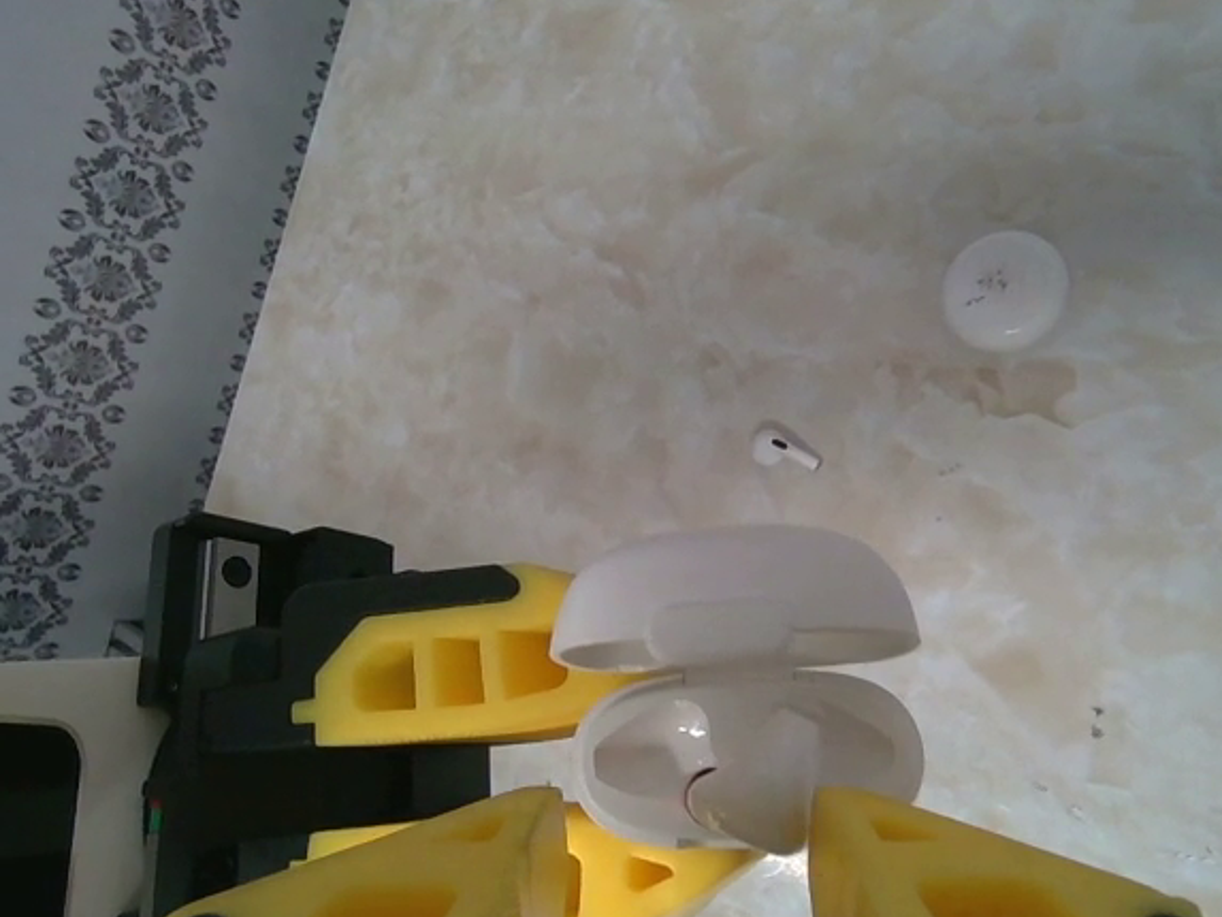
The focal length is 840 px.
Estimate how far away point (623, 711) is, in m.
0.107
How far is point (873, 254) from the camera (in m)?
0.383
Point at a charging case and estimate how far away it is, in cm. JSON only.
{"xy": [854, 726], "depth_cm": 10.5}
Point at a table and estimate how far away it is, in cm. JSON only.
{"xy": [642, 246], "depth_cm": 44.5}
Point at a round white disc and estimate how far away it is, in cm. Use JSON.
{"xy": [1003, 284], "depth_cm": 33.4}
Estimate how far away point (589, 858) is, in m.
0.120
